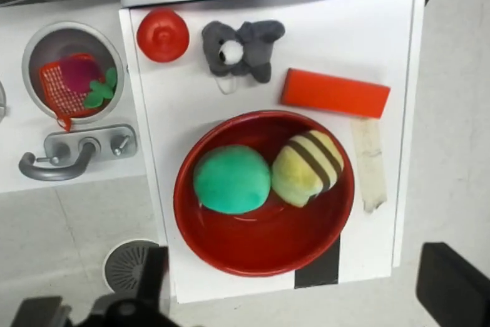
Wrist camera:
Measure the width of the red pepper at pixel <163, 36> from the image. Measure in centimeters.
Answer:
3.7 cm.
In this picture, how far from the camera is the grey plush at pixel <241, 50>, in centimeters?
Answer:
35.8 cm.
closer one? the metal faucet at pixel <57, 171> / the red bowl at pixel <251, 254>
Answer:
The red bowl.
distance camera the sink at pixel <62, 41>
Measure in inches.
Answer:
29.3 in.
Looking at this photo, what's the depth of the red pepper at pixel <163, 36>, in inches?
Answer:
13.4 in.
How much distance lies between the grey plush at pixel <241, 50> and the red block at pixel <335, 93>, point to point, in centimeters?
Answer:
9.9 cm.
